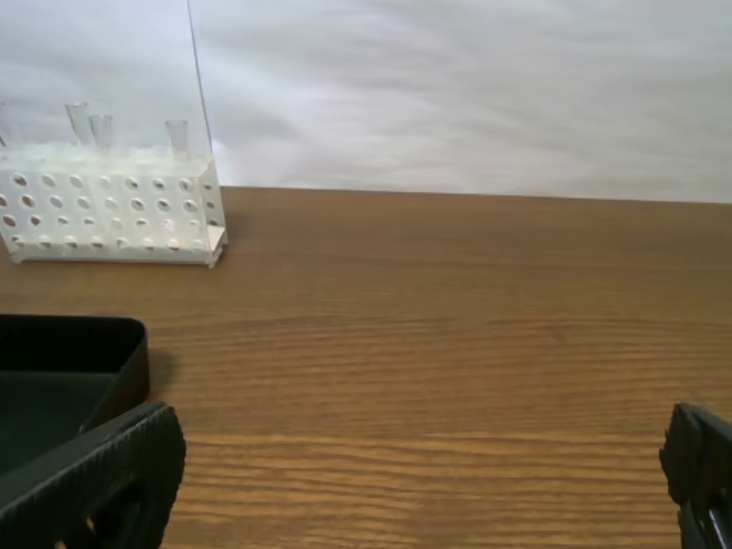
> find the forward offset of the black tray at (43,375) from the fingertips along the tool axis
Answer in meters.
0.181 meters.
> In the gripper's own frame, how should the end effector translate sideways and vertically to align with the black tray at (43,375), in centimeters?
It's 25.5 centimeters to the left and 13.9 centimeters down in the gripper's frame.
